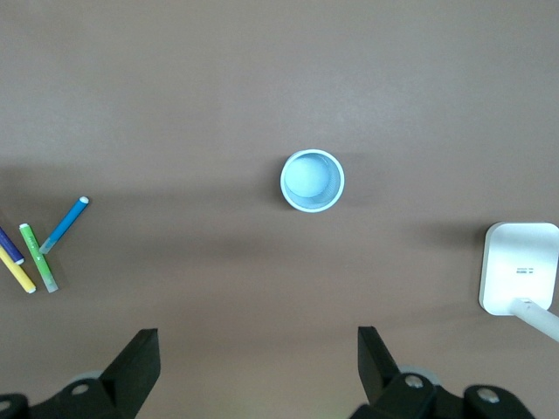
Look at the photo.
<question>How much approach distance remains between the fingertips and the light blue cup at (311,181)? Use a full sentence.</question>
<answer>Along where the gripper points, the separation between its tips and the light blue cup at (311,181) is 0.42 metres.</answer>
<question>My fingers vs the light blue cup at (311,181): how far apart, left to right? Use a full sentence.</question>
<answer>Lining my fingers up with the light blue cup at (311,181) takes a sideways move of 0.06 metres right.</answer>
